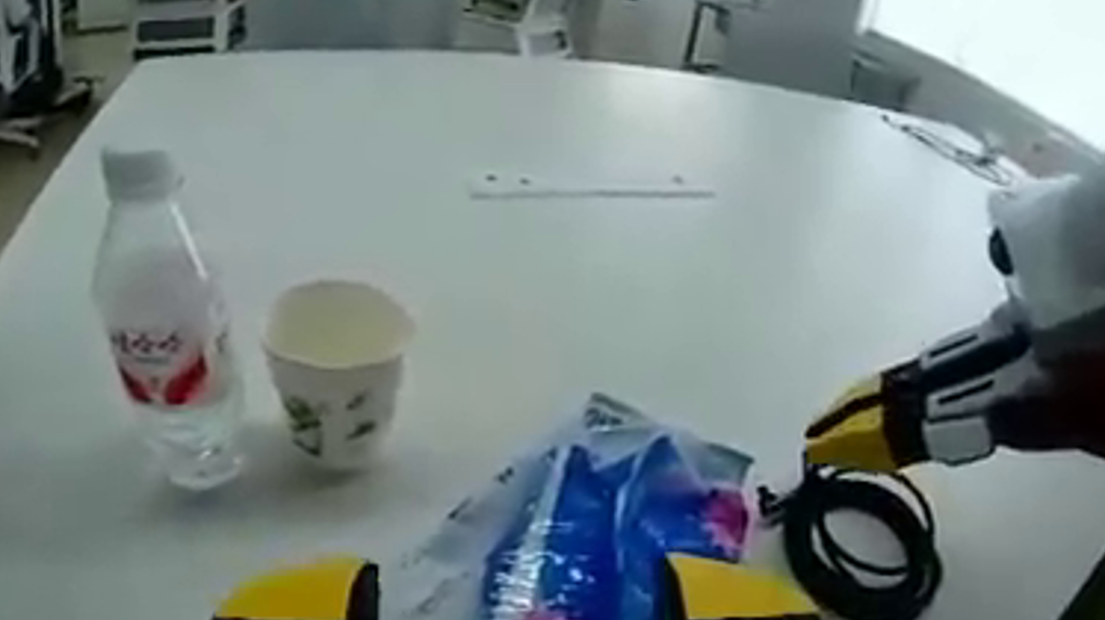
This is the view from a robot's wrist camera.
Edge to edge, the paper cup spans six centimetres.
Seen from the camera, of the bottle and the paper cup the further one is the paper cup.
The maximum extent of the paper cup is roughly nine centimetres.
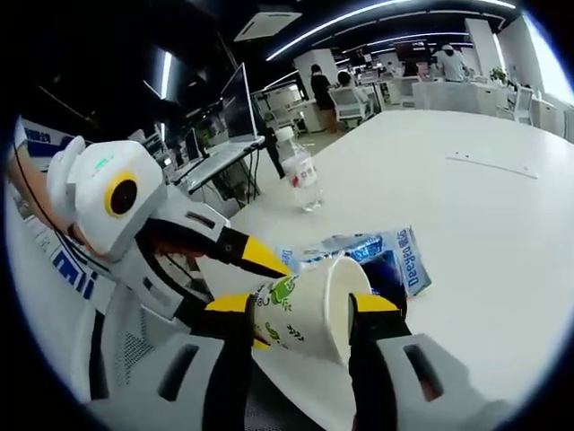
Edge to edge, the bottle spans six centimetres.
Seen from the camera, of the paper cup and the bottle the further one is the bottle.
